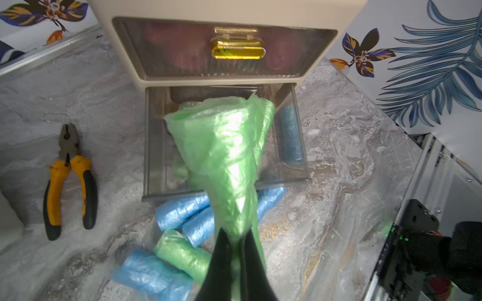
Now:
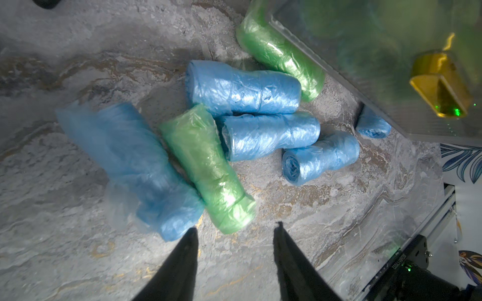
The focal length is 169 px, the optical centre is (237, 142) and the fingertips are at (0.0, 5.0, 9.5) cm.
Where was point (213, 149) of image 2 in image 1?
[180, 248]
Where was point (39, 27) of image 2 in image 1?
[91, 236]
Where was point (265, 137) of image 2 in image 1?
[207, 224]
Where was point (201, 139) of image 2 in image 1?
[171, 248]
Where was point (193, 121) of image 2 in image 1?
[164, 241]
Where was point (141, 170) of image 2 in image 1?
[149, 281]
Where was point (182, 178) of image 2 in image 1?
[175, 270]
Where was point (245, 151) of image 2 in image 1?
[199, 238]
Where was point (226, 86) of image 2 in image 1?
[174, 213]
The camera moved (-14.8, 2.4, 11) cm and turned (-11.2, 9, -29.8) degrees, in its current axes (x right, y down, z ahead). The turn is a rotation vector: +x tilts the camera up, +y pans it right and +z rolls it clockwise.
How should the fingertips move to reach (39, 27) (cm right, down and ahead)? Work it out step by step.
In image 1: (91, 236)
Lens distortion: small, but non-square pixels can throw off triangulation
Estimated depth ≈ 11.2 cm
Right of the camera ≈ -13.2 cm
Down from the camera ≈ -7.2 cm
Offset = (right, down, depth) - fingertips = (-13.2, -7.2, 11.2) - (0.0, 5.0, 9.5) = (-13.2, -12.2, 1.7) cm
Is that point where the fingertips would close? no
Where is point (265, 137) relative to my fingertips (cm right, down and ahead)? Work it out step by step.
In image 1: (207, 224)
Lens distortion: small
Without the rotation = (207, 224) rotated by (11.2, -9, 29.8) degrees = (153, 159)
Shift in x = 153 - 265 = -112 px
Pixels from centre = 153 - 237 = -84 px
Depth = (focal length × move right - pixels from centre × move ahead) / shift = (169 × (-14.8) - (-84) × 11) / (-112) = (-2501.2 - (-924)) / (-112) = -1577.2 / (-112) = 14.1 cm
Right of the camera = (x - centre x) × depth / focal length = (265 - 237) × 14.1 / 169 = 2.3 cm
Down from the camera = (y - centre y) × depth / focal length = (137 - 142) × 14.1 / 169 = -0.4 cm
Offset = (right, down, depth) - fingertips = (2.3, -0.4, 14.1) - (0.0, 5.0, 9.5) = (2.3, -5.4, 4.6) cm
Is that point where the fingertips would close? no
